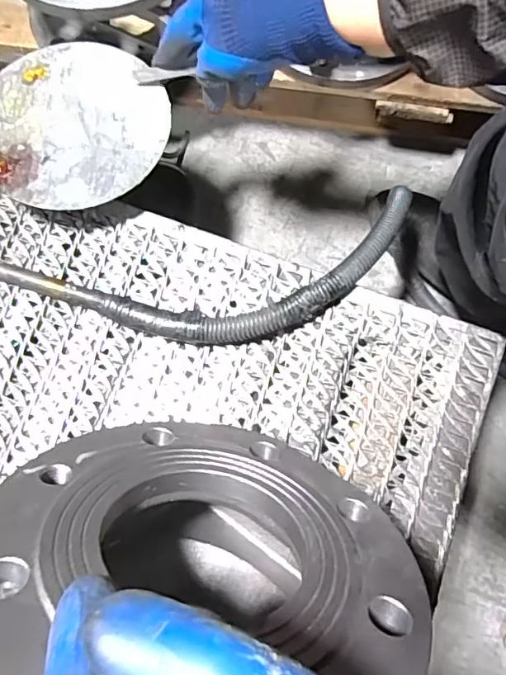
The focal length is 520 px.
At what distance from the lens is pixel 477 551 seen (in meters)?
0.586

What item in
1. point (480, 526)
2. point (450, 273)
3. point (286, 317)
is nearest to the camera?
point (286, 317)

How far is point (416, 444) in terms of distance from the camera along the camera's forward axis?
1.374 ft

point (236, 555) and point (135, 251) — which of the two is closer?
point (236, 555)

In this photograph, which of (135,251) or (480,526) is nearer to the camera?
(135,251)

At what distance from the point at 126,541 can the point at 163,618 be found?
20.9 cm

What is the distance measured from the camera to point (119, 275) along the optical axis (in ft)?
1.499

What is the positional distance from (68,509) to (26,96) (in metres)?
0.367

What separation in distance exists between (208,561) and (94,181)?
307 mm

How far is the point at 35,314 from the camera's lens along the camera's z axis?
449 millimetres

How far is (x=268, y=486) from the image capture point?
0.302 meters

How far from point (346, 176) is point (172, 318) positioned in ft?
1.314

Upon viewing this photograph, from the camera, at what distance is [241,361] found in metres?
0.435

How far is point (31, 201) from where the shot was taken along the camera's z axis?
0.421m

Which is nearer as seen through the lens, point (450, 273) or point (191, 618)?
point (191, 618)

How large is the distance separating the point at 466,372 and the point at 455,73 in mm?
231

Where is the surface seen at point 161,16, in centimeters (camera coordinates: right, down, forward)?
(-9.1, -31.9, 49.4)

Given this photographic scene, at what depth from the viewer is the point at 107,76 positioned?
44.9 cm

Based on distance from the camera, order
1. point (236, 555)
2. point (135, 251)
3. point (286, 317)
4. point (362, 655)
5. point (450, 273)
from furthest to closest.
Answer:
point (450, 273) → point (135, 251) → point (286, 317) → point (236, 555) → point (362, 655)

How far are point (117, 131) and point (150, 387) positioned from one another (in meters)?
0.221

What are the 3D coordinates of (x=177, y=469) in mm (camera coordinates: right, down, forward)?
(-43, 76, 303)

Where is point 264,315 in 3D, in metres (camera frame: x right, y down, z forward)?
(0.009, -0.018, 0.420)

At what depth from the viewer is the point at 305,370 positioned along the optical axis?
433 millimetres
